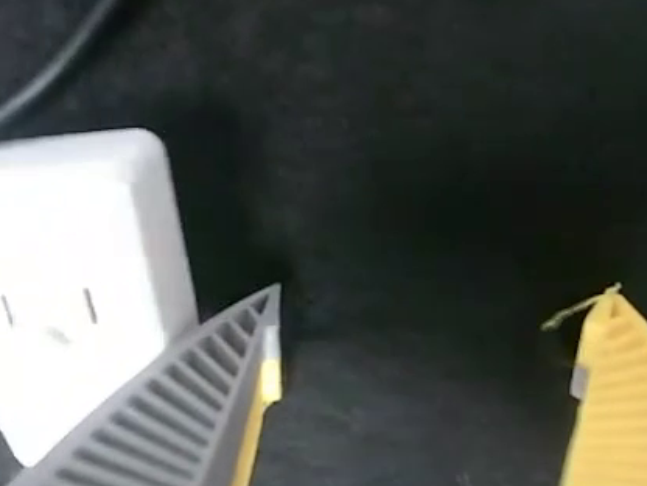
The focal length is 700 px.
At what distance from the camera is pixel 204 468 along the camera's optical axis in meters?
0.09

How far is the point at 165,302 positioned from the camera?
117 mm

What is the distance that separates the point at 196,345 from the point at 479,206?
54 mm

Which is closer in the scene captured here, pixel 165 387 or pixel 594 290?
pixel 165 387

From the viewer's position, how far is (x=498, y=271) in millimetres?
129

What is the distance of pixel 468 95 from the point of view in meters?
0.12

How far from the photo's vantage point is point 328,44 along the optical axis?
0.12m

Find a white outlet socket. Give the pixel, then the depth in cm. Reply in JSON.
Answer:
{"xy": [50, 285], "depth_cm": 11.3}

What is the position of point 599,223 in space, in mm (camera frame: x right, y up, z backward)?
(49, 3, -123)

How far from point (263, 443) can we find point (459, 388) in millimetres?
42

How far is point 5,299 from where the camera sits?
11.5 centimetres

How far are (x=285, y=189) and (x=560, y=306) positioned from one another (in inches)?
2.17

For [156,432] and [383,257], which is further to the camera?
[383,257]

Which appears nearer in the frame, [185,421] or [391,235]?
[185,421]

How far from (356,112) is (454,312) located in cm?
4.2

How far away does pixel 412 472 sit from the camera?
14.8cm

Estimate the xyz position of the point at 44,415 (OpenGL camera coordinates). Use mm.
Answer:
(-48, -29, -123)

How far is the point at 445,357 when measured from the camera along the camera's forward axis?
13.7cm
